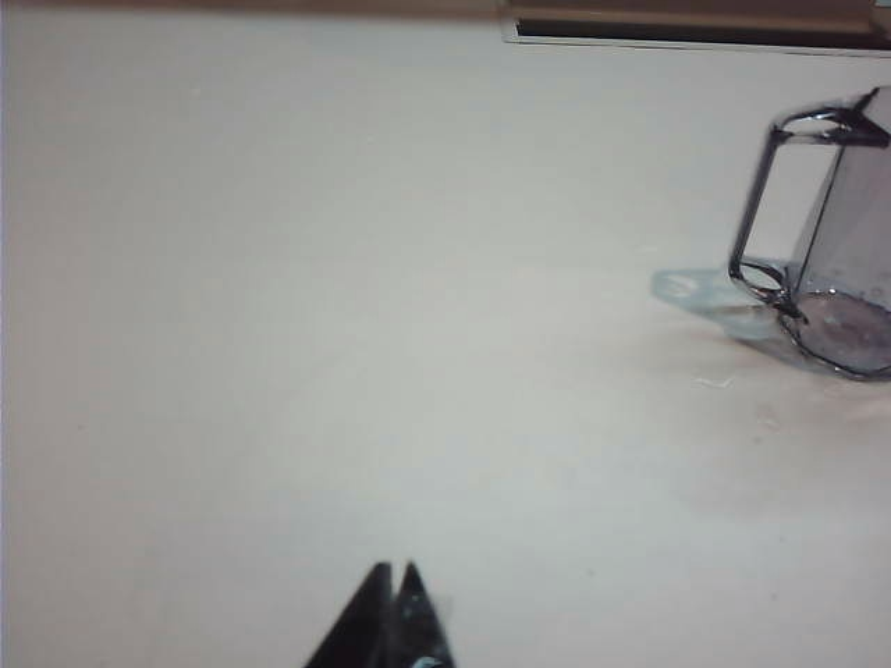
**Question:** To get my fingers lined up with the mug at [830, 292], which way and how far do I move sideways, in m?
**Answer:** Right: 0.16m

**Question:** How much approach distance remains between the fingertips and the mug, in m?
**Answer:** 0.18m

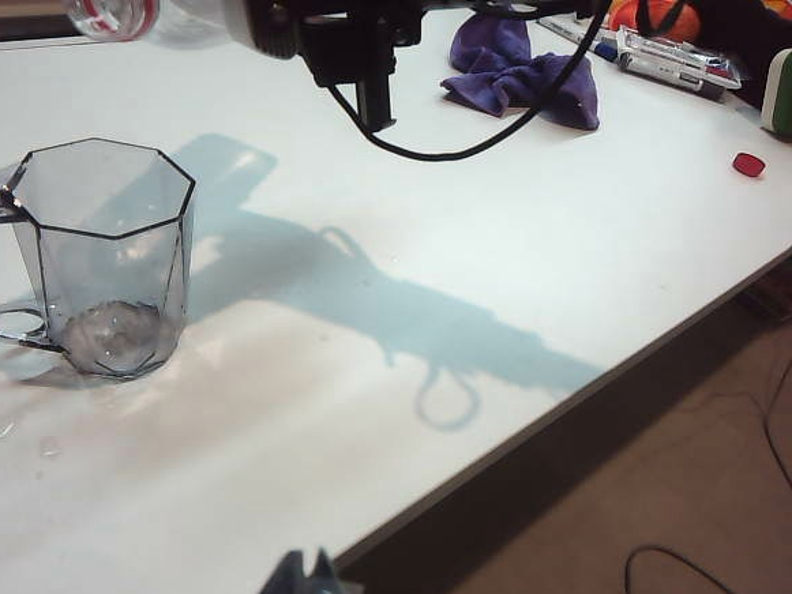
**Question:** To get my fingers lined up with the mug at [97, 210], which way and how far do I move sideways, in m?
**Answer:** Left: 0.13m

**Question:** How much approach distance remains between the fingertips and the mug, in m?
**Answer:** 0.25m

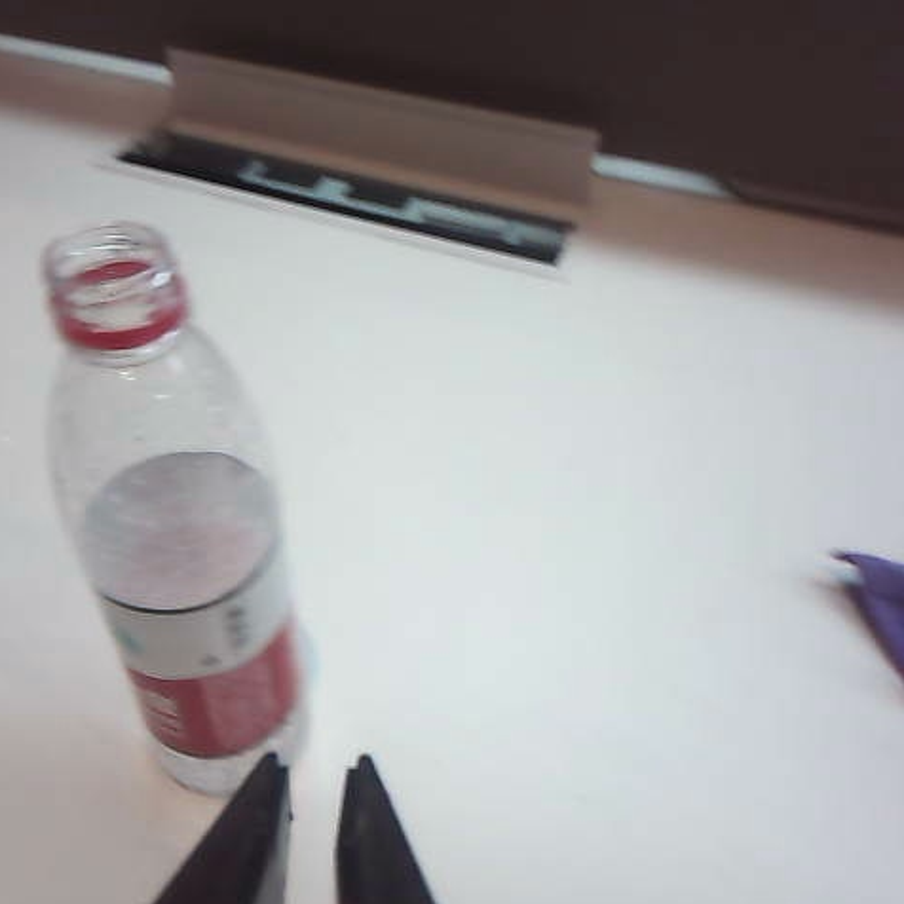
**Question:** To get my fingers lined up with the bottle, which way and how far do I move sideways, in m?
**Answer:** Left: 0.06m

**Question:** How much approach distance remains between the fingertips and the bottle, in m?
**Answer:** 0.13m

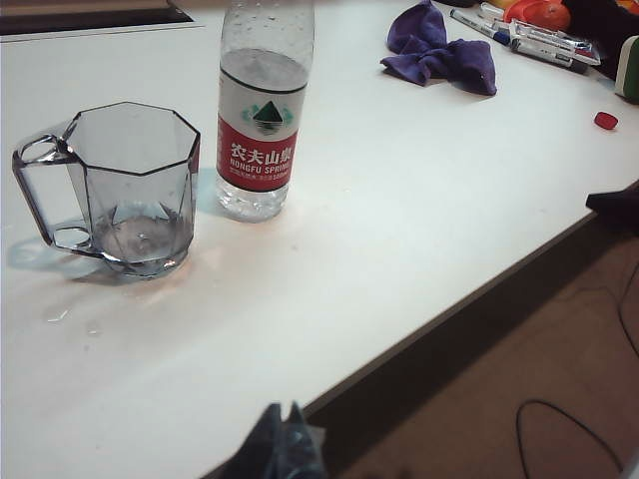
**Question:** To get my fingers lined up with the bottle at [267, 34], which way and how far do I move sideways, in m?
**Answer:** Left: 0.03m

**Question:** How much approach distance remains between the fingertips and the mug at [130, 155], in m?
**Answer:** 0.25m

